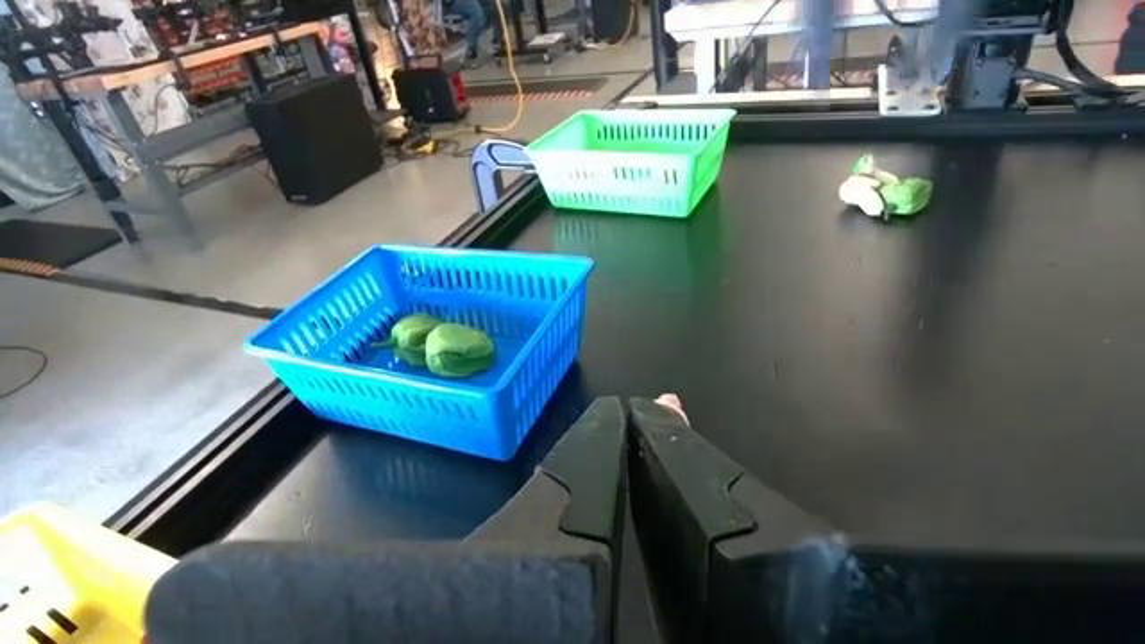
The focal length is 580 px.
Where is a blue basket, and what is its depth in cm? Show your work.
Pixel: (510, 294)
Endpoints: (272, 320), (570, 362)
Span in the image = √((570 - 272)² + (362 - 320)²) = 301 px
Physical span ≈ 15.9 cm
Depth = focal length · physical span / span in the image = 580 · 15.9 / 301 = 30.6 cm
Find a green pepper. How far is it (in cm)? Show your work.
Pixel: (458, 346)
Endpoints: (424, 350), (494, 350)
Span in the image = 494 - 424 = 70 px
Physical span ≈ 3.8 cm
Depth = focal length · physical span / span in the image = 580 · 3.8 / 70 = 31.5 cm
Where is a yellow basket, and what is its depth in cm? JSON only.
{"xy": [81, 573], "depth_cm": 22.0}
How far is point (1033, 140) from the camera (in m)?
0.49
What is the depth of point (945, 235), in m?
0.39
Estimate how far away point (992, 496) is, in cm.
22.4
